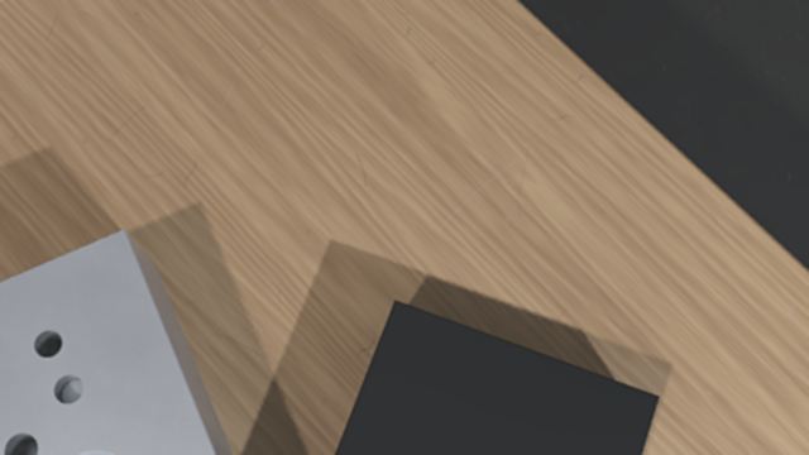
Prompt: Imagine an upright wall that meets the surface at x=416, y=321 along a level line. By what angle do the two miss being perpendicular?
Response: 0 degrees

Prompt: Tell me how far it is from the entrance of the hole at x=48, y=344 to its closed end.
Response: 19 millimetres

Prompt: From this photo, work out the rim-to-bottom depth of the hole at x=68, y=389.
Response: 10 millimetres

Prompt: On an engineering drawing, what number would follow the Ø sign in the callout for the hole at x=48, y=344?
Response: 11 millimetres

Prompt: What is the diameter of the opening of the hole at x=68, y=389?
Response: 11 millimetres

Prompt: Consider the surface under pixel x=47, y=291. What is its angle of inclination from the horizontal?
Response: 0 degrees

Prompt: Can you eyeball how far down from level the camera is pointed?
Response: 72 degrees

